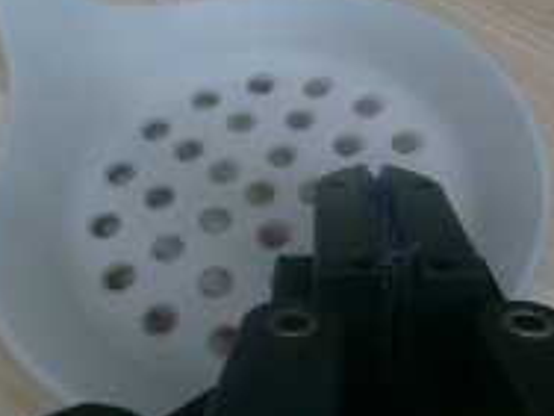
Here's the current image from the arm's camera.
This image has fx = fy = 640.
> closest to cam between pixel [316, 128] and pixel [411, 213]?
Pixel [411, 213]
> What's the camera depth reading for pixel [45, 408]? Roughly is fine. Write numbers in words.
Twelve centimetres
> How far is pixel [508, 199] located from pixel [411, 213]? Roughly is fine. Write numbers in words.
Eight centimetres
